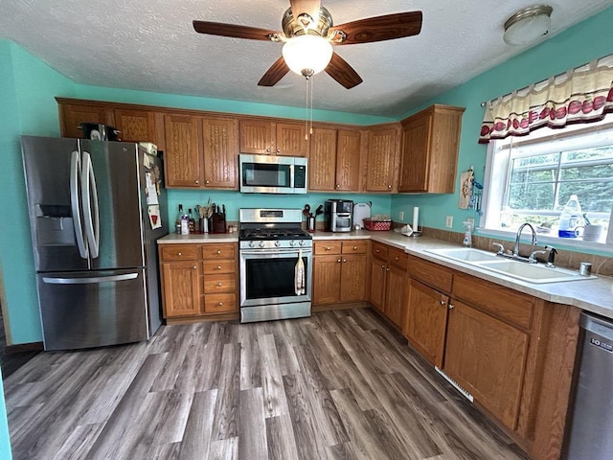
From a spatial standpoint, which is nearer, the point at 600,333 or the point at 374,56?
the point at 600,333

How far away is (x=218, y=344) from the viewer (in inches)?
93.0

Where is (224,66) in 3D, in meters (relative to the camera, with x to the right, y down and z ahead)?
(-0.73, -1.45, 2.24)

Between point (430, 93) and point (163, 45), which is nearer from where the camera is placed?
point (163, 45)

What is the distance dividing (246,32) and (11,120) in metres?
2.18

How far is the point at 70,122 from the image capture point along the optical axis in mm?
2514

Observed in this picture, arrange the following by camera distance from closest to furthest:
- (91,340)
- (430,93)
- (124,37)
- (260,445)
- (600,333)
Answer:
(600,333)
(260,445)
(124,37)
(91,340)
(430,93)

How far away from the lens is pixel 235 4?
1512mm

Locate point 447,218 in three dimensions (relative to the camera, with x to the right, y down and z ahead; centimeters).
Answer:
(151, -12, 269)

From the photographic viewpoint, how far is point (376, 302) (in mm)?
2924

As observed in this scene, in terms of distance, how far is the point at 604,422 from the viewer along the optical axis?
42.9 inches

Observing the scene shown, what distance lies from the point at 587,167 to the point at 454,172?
100 cm

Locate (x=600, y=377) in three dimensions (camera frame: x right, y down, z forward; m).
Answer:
(1.28, 0.64, 1.10)

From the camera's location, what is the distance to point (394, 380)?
1.92m

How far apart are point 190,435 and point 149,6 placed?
257 centimetres

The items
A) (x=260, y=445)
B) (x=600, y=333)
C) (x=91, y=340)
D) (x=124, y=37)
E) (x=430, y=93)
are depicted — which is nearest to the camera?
(x=600, y=333)

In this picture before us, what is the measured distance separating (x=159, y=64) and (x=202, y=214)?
59.0 inches

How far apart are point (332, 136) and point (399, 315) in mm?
2216

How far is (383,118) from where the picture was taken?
3592 mm

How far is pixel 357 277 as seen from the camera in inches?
121

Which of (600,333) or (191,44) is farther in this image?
(191,44)

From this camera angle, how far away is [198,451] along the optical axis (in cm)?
137

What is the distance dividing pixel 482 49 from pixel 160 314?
3.75 meters
